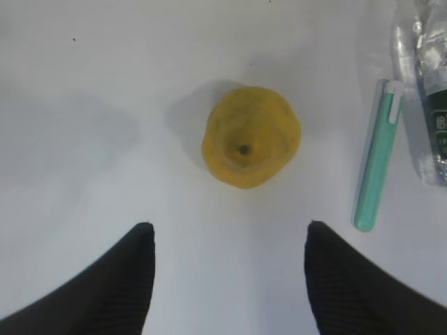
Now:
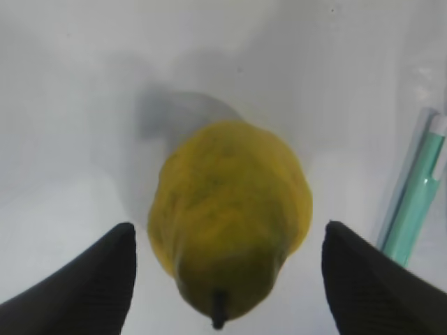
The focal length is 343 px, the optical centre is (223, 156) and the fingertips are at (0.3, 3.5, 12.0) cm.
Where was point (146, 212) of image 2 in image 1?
[199, 144]
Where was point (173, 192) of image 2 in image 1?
[216, 118]
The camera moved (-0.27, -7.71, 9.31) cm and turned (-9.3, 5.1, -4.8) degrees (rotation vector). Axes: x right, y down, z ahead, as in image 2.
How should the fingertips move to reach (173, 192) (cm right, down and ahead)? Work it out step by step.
In image 1: (216, 118)
Lens distortion: small
Corrected for the turn = (216, 118) rotated by (9.3, -5.1, 4.8) degrees = (190, 58)
Disparity in y = 58 - 192 = -134 px
Pixels from centre = 58 - 156 = -98 px
Depth = (focal length × move down - pixels from centre × move ahead) / disparity = (343 × (-7.71) - (-98) × 9.31) / (-134) = (-2644.53 - (-912.38)) / (-134) = -1732.15 / (-134) = 12.9 cm
Right of the camera = (x - centre x) × depth / focal length = (173 - 223) × 12.9 / 343 = -1.9 cm
Down from the camera = (y - centre y) × depth / focal length = (192 - 156) × 12.9 / 343 = 1.4 cm
From the fingertips = (right, down, depth) - fingertips = (-1.9, 1.4, 12.9) - (0.3, 3.5, 12.0) = (-2.2, -2.1, 0.9) cm
Between the fingers? no
